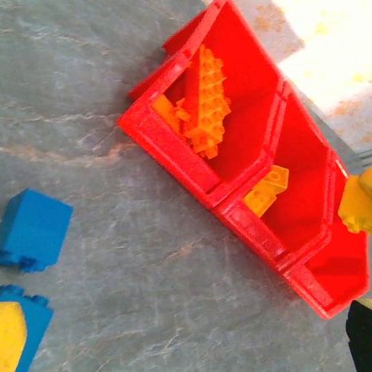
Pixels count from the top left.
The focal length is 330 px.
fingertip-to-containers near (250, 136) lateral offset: right: 3 inches
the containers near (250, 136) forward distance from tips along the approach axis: 10 inches
